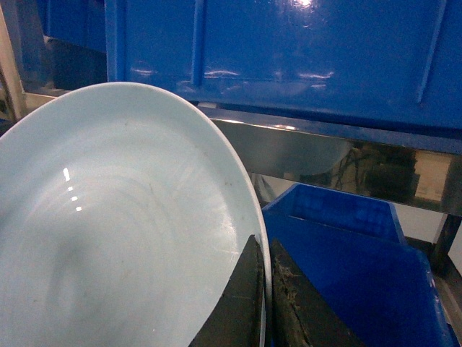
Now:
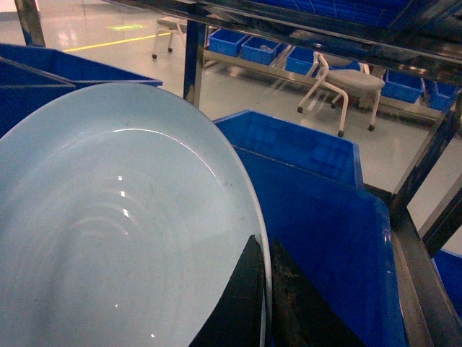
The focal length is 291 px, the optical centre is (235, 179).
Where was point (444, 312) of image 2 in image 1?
out of view
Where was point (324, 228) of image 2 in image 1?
[381, 276]
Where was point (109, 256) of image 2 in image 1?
moved
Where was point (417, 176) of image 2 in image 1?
[451, 226]
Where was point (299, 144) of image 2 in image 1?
[342, 207]
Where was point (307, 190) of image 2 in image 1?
[364, 248]
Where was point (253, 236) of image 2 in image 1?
on the gripper
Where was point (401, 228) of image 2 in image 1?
[446, 274]
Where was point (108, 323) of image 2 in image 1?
moved
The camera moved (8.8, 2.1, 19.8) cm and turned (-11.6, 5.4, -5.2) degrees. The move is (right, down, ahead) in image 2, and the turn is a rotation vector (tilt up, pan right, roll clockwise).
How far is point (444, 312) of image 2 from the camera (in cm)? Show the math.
In image 1: out of view, so can't triangulate
Estimated depth ≈ 46.8 cm
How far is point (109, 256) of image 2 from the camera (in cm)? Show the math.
In image 1: it moved, so can't triangulate
Estimated depth ≈ 12.8 cm
